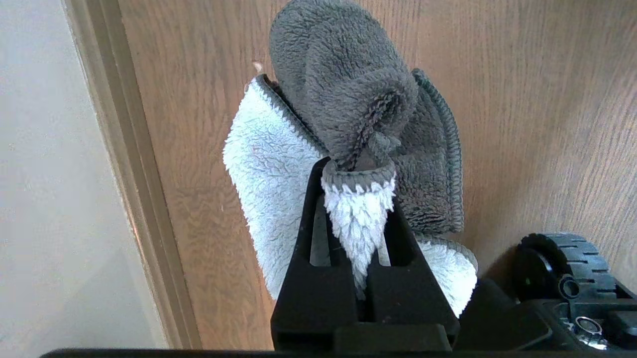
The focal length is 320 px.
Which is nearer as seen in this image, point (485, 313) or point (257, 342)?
point (485, 313)

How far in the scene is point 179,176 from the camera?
488mm

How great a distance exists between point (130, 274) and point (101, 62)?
27.5 cm

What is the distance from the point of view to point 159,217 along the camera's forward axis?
1.606ft

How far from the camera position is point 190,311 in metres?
0.598

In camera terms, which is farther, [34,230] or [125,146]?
[125,146]

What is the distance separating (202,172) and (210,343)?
37.2cm

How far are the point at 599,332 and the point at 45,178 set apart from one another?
57.3 cm

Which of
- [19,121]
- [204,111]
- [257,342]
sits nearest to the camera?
[19,121]

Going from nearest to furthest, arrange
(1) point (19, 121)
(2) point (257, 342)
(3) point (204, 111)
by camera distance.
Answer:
(1) point (19, 121) < (3) point (204, 111) < (2) point (257, 342)

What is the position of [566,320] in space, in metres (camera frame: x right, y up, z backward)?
(0.266, -0.144, -0.346)

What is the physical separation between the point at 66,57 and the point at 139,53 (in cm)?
9.6

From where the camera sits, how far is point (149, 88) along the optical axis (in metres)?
0.433

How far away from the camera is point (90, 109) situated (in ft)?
1.197

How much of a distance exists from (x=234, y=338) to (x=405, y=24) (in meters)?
0.619

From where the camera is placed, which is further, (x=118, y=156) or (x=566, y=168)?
(x=566, y=168)

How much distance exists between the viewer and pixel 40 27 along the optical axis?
11.83 inches

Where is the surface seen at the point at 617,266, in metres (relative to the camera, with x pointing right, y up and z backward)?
(0.507, -0.136, -0.548)

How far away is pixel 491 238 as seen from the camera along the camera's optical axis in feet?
1.749

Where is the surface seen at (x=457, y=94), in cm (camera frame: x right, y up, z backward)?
(18.8, 12.4, -43.7)

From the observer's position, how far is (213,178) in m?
0.491

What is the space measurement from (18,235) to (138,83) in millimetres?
232

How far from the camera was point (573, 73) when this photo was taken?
1.385 ft
